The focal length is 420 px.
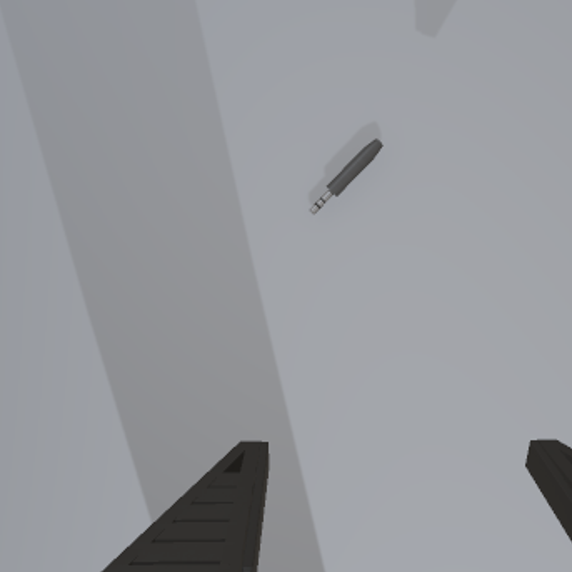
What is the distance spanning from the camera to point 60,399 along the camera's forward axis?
0.822 feet

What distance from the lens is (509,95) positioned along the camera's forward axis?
0.174 meters

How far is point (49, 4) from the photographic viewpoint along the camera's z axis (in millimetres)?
259

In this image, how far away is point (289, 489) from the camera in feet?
0.681

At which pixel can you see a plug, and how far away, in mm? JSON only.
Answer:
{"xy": [349, 172], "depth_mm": 190}

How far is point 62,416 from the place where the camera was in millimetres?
250

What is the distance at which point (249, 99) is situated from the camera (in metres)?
0.215
